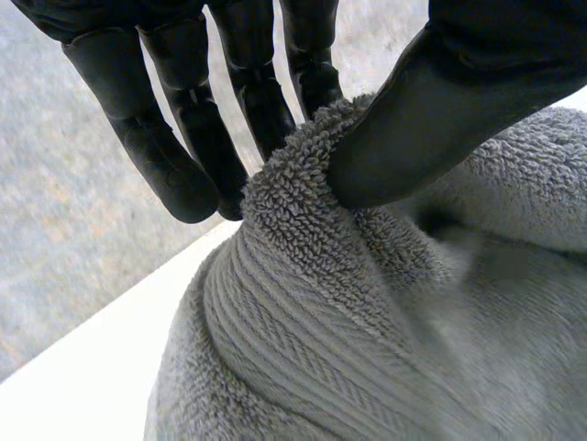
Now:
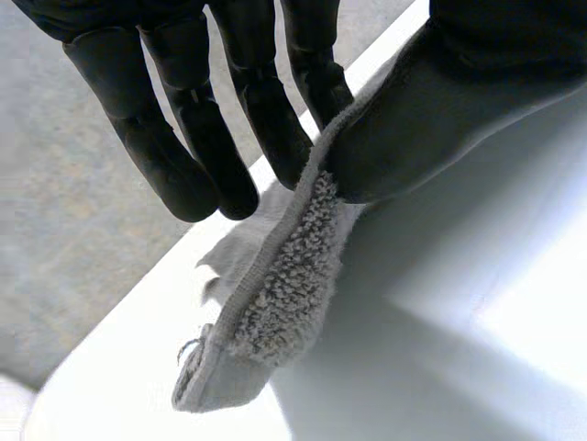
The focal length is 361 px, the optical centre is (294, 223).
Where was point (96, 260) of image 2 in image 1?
[62, 283]
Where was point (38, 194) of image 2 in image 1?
[16, 211]
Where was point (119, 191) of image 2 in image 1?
[99, 219]
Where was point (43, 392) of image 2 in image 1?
out of view
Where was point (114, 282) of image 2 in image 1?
[76, 307]
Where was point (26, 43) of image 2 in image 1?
[33, 65]
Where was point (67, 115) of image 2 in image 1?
[60, 139]
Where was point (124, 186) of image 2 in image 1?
[104, 214]
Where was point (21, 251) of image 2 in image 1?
out of view
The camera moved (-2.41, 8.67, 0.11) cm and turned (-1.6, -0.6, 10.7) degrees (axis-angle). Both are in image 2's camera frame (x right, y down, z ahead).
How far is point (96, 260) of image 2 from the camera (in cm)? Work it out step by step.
Same point in image 1: (62, 283)
Lens distortion: small
Without the rotation = (62, 283) rotated by (1.6, 0.6, -10.7) degrees = (83, 313)
Parallax in y = 313 − 260 = 53 px
Pixels from centre = 313 − 223 = 90 px
Depth = (focal length × move down − pixels from centre × move ahead) ÷ parallax = (361 × 8.67 − 90 × 0.11) ÷ 53 = (3129.87 − 9.9) ÷ 53 = 3119.97 ÷ 53 = 58.9 cm
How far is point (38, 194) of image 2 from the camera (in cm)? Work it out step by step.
Same point in image 1: (16, 211)
Lens distortion: small
Without the rotation = (16, 211) rotated by (1.6, 0.6, -10.7) degrees = (24, 252)
Parallax in y = 252 − 194 = 58 px
Pixels from centre = 252 − 223 = 29 px
Depth = (focal length × move down − pixels from centre × move ahead) ÷ parallax = (361 × 8.67 − 29 × 0.11) ÷ 58 = (3129.87 − 3.19) ÷ 58 = 3126.68 ÷ 58 = 53.9 cm
